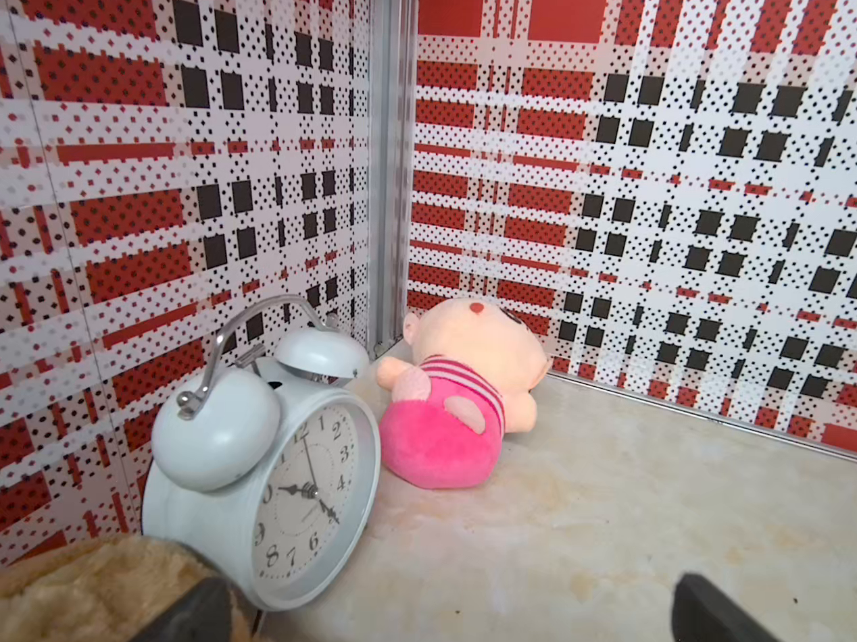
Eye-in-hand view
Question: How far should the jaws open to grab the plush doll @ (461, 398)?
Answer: 11.1 cm

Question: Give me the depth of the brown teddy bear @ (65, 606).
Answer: 14.1 cm

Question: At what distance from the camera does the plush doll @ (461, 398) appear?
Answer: 30.4 cm

